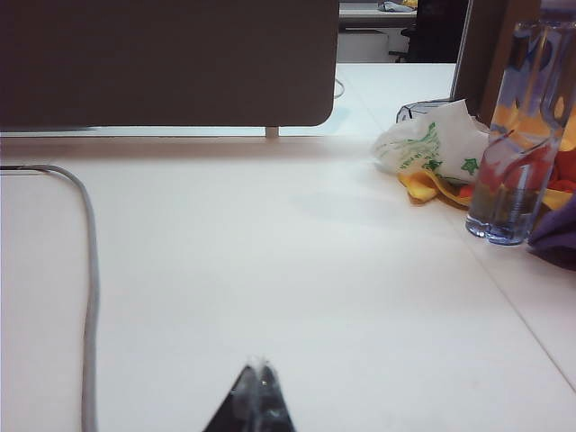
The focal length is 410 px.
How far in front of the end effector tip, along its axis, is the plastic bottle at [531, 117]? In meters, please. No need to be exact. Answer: About 0.27 meters.
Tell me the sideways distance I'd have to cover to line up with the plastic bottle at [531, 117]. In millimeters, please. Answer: Right: 213 millimeters.
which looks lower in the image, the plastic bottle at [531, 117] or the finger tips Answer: The finger tips.
